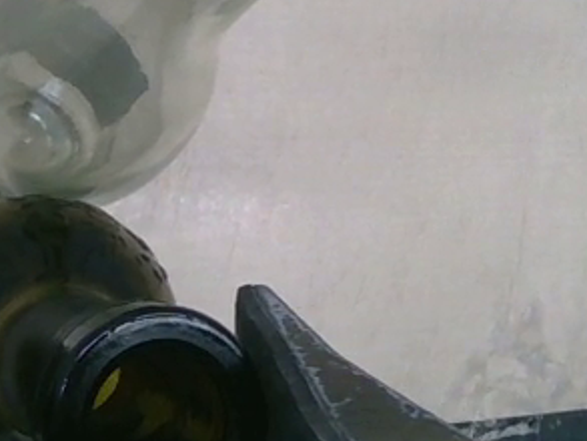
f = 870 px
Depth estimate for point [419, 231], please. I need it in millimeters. 474 millimeters
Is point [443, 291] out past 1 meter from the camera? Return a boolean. false
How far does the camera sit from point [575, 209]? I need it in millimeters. 518 millimeters
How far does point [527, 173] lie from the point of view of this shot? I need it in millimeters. 506 millimeters
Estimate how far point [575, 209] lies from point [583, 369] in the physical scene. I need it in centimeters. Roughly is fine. 9 centimeters
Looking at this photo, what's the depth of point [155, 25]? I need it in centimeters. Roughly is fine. 16 centimeters
